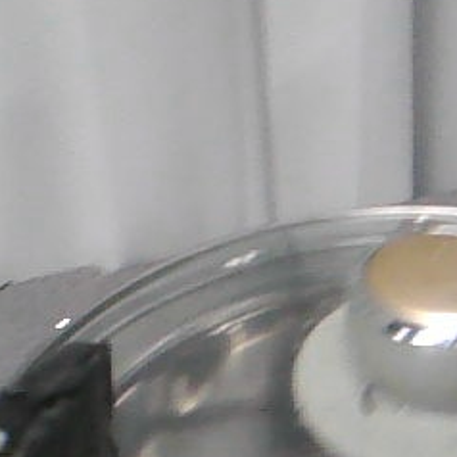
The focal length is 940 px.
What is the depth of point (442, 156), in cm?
67.2
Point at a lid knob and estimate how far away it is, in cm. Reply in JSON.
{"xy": [442, 312], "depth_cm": 19.9}
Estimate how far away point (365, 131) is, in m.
0.602
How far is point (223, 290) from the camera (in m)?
0.324
